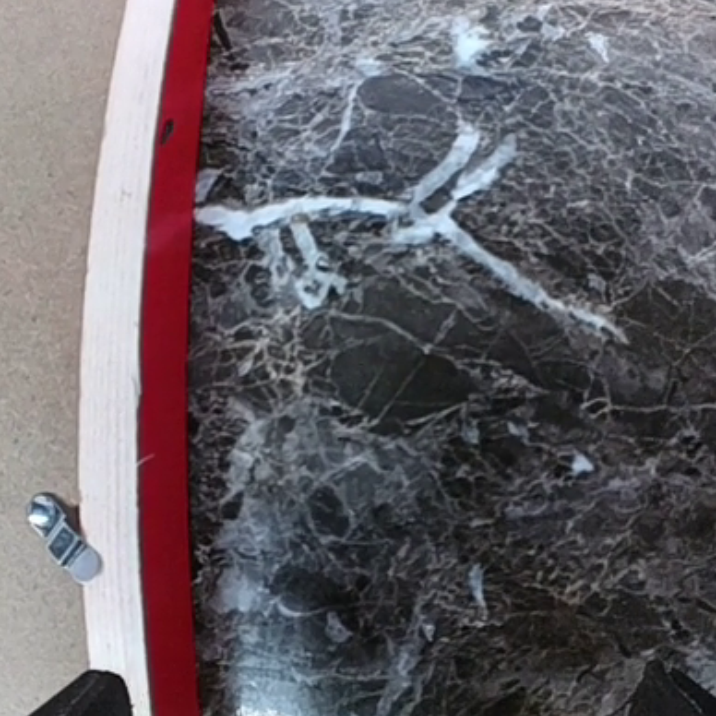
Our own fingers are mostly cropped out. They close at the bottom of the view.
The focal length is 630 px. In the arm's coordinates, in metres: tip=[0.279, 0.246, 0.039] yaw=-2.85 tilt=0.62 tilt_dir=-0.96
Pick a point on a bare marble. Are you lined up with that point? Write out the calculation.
Bare marble: pixel (589, 344)
Spot straight below the gripper: (411, 664)
Gap right in the image ≈ 0.037 m
Gap up in the image ≈ 0.064 m
Image right, in the arm's axes = (cos(yaw), sin(yaw)) = (cos(-2.85), sin(-2.85)) = (-0.958, -0.287)
Image up, in the arm's axes = (-sin(yaw), cos(yaw)) = (0.287, -0.958)
Move = gap right × image right + gap up × image up = 0.037 × (-0.958, -0.287) + 0.064 × (0.287, -0.958) = (-0.017, -0.072) m
Target = tip + move = (0.279, 0.246) + (-0.017, -0.072) = (0.262, 0.174) m
Distance to move = √((-0.017)² + (-0.072)²) = 0.074 m
Lined up (within 0.02 m)? 0.074 ≥ 0.02, so no
